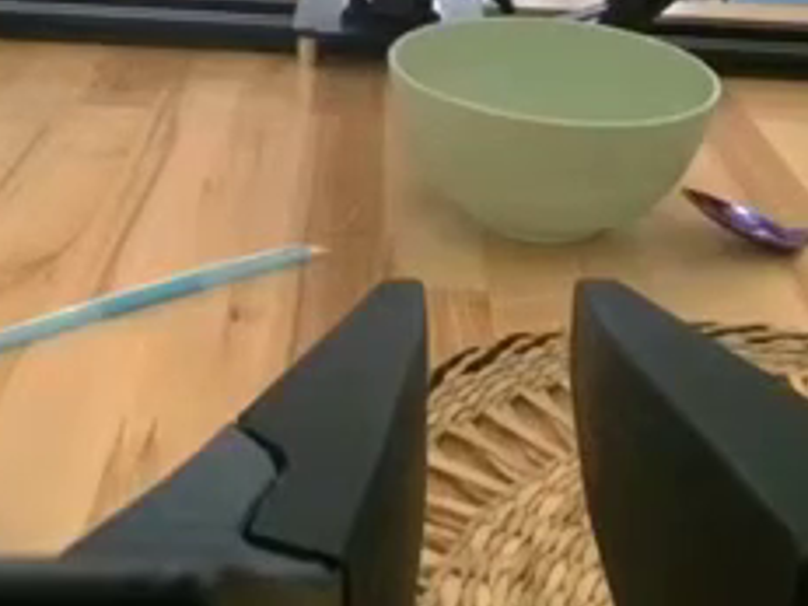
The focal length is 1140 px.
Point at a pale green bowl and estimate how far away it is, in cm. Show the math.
Pixel: (554, 152)
Edges: (400, 129), (704, 129)
Span in the image = 704 - 400 = 304 px
Physical span ≈ 13.5 cm
Distance from the camera = focal length · physical span / span in the image = 1140 · 13.5 / 304 = 50.6 cm
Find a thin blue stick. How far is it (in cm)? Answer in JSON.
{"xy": [229, 271], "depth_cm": 48.8}
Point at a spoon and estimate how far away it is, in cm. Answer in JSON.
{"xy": [750, 222], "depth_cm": 54.6}
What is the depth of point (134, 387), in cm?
41.0
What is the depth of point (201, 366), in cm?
42.4
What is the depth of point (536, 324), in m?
0.467
